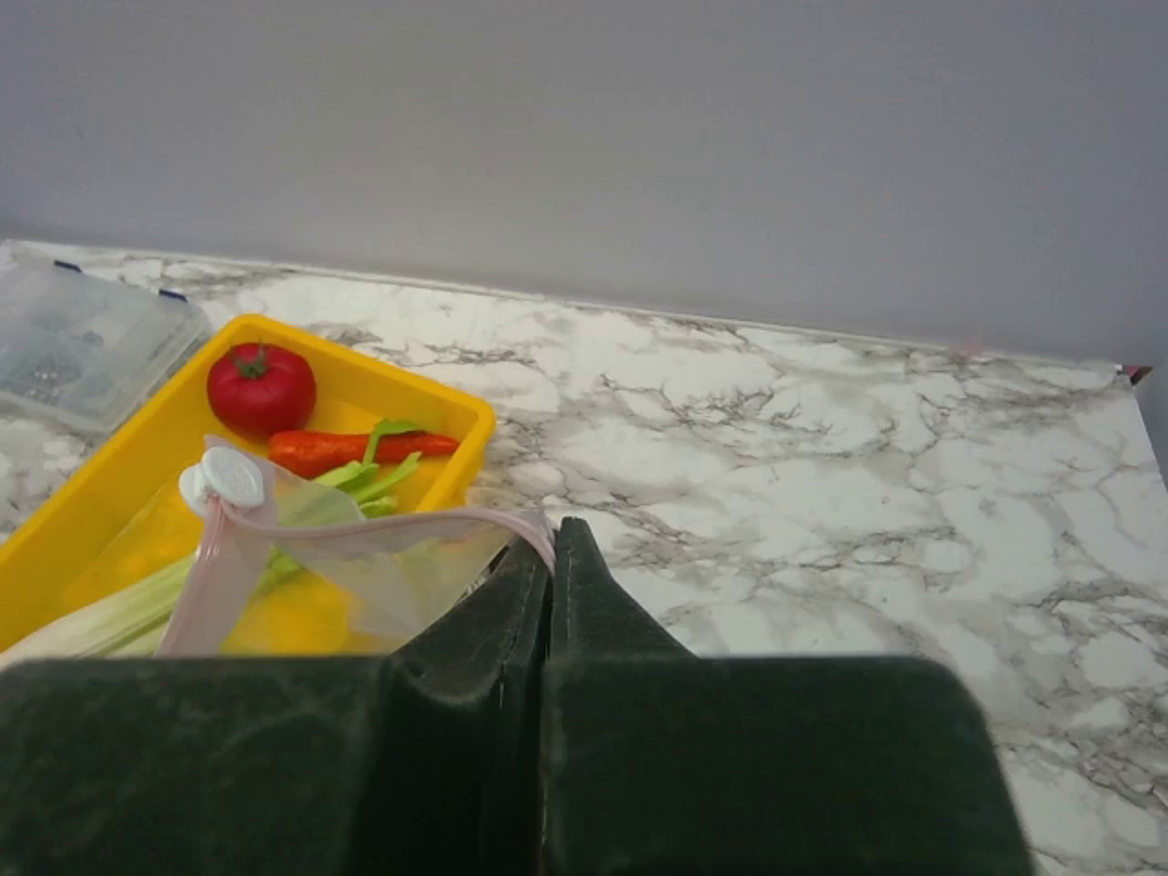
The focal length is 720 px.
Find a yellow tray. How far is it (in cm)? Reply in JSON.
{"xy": [59, 566], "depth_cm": 49.6}
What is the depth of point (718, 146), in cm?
53.7
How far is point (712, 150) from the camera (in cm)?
54.0
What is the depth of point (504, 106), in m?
0.539
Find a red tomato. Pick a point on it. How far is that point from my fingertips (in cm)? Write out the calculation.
Where the fingertips would meet: at (559, 536), depth ~ 14.9 cm
Red tomato: at (261, 387), depth ~ 54.1 cm
Ahead = object depth - fingertip depth = 54.1 - 14.9 = 39.2 cm
Right of the fingertips ~ -24.2 cm
Down from the fingertips ~ -6.1 cm
Distance = sqrt(ahead**2 + right**2 + down**2) = sqrt(39.2**2 + (-24.2)**2 + (-6.1)**2) = 46.5 cm
